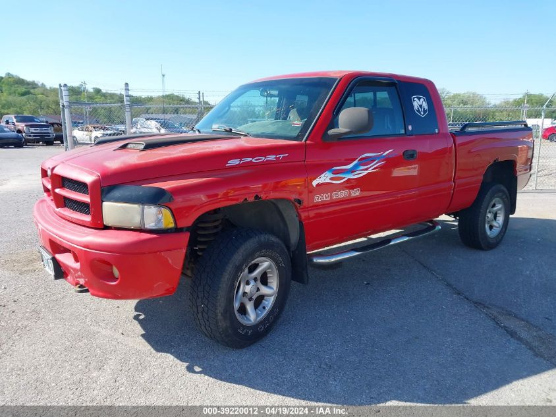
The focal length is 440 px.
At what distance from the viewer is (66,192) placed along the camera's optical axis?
3.07 metres

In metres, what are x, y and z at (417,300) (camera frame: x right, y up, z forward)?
(1.29, -0.85, 4.11)

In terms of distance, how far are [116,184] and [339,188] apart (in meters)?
1.74

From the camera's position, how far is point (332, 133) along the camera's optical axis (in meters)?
3.52

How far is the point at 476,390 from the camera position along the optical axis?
9.12ft

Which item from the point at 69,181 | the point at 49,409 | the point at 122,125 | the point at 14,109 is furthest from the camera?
the point at 14,109

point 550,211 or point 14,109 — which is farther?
point 14,109

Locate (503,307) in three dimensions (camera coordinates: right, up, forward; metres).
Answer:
(2.03, -0.89, 4.00)

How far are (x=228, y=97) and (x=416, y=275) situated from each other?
272cm

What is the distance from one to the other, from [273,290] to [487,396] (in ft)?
5.07

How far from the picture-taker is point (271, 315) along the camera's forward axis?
3342mm

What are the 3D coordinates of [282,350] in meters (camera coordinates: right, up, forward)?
(0.04, -1.02, 3.22)

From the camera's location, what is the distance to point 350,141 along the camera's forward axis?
12.2 ft

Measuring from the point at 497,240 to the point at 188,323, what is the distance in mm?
4138

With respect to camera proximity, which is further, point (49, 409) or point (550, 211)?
point (550, 211)

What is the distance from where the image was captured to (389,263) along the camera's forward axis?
512 centimetres

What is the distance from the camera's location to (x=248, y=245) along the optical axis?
9.97 feet

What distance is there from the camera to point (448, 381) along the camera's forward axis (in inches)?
113

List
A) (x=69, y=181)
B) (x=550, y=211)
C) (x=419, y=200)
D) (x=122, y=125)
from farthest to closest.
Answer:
(x=122, y=125) → (x=550, y=211) → (x=419, y=200) → (x=69, y=181)

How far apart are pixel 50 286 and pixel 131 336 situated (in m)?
1.34

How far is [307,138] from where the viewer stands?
11.4ft

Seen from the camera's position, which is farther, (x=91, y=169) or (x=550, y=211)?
(x=550, y=211)

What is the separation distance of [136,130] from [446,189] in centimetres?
846
